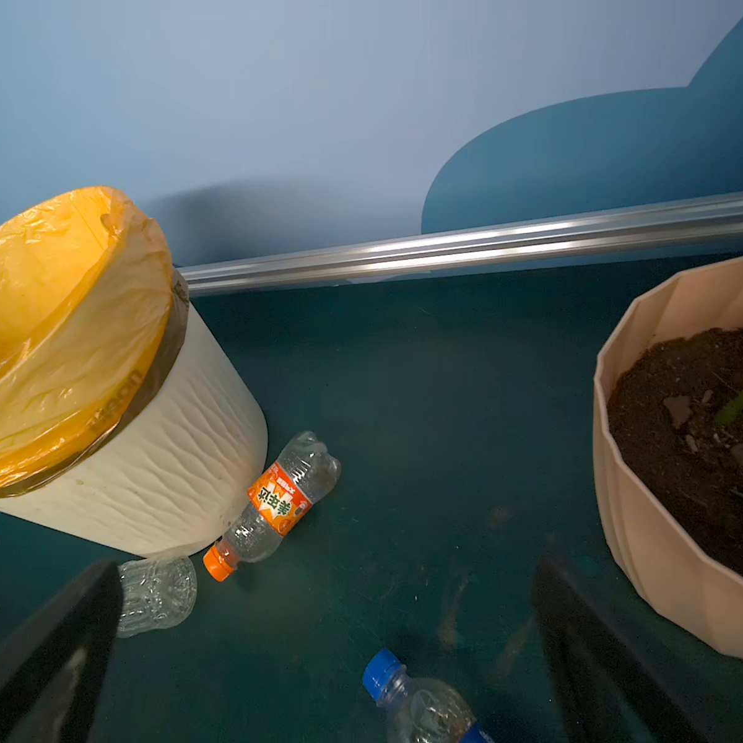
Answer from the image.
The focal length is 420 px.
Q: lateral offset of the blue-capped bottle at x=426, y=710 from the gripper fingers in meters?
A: right: 0.079
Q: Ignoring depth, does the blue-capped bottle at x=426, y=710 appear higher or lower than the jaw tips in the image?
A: lower
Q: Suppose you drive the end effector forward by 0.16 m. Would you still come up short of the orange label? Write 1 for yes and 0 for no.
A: 1
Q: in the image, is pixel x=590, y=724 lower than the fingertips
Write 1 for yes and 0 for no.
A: 1
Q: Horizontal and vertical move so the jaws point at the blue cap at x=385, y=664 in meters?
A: right: 0.057 / down: 0.256
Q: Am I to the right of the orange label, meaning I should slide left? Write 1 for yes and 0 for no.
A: 1
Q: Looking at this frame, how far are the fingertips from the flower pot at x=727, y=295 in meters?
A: 0.327
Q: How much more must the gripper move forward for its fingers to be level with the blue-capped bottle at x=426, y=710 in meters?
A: 0.083
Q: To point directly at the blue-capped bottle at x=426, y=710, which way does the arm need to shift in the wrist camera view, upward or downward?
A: down
